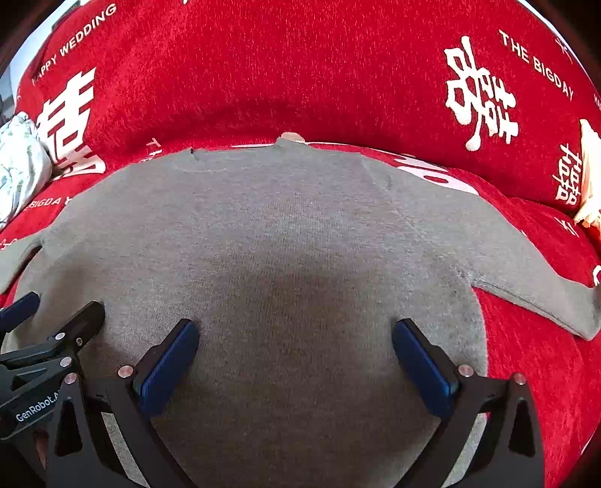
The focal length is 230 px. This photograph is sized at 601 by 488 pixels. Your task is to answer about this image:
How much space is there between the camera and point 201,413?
0.08 m

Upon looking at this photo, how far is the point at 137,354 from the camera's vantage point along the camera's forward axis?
0.10m

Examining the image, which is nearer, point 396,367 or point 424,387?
point 424,387

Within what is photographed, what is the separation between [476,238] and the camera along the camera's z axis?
0.515ft

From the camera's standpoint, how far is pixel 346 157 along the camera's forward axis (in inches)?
9.83

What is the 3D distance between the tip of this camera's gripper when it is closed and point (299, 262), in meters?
0.04

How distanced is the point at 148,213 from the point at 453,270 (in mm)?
253

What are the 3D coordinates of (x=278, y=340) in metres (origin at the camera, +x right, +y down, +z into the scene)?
(-0.008, 0.041, 0.107)

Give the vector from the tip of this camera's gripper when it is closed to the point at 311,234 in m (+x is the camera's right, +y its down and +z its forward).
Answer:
(0.010, -0.051, 0.028)

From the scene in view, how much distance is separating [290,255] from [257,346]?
0.06 m

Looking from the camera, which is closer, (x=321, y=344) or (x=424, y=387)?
(x=424, y=387)

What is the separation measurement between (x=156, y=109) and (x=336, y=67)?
0.904 ft

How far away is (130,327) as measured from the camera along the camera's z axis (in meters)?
0.11

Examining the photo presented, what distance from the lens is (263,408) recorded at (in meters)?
0.08

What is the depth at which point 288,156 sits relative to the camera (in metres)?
0.25

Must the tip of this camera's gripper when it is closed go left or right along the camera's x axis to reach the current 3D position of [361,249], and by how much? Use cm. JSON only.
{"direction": "right", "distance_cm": 4.3}

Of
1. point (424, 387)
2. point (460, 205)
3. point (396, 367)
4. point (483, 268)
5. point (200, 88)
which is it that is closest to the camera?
point (424, 387)

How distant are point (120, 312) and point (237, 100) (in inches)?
11.52

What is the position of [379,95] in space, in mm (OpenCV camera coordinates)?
(111, -213, 236)

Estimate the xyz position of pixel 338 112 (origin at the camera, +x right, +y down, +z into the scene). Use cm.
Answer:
(5.8, -19.4, 26.3)

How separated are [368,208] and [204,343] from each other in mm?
153

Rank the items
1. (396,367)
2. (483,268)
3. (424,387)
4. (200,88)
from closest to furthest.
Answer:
(424,387)
(396,367)
(483,268)
(200,88)

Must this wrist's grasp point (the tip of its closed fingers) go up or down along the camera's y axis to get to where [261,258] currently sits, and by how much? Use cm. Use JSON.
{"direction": "up", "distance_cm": 3.5}

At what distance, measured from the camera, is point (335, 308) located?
11.8 centimetres

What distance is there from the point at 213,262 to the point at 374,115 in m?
0.28

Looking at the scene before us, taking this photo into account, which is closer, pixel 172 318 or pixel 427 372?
pixel 427 372

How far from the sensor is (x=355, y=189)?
20.0 centimetres
